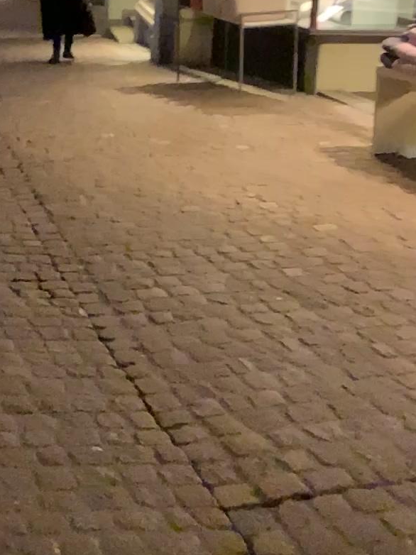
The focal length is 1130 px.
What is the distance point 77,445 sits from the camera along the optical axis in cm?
289

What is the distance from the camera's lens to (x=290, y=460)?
114 inches

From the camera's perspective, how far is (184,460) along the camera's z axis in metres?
2.86

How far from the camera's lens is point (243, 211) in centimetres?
498

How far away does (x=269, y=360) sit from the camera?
11.5 ft

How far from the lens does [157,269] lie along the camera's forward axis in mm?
4269
